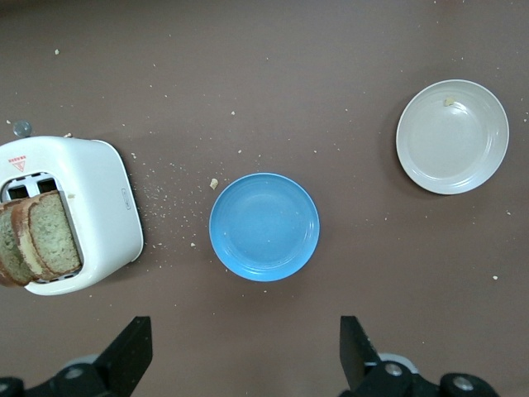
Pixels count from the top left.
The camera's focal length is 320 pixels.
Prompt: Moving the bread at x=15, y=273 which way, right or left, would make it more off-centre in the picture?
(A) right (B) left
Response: B

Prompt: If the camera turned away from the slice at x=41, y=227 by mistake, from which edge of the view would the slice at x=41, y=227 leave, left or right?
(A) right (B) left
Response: B

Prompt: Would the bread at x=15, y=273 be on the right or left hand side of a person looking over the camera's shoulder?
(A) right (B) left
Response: B

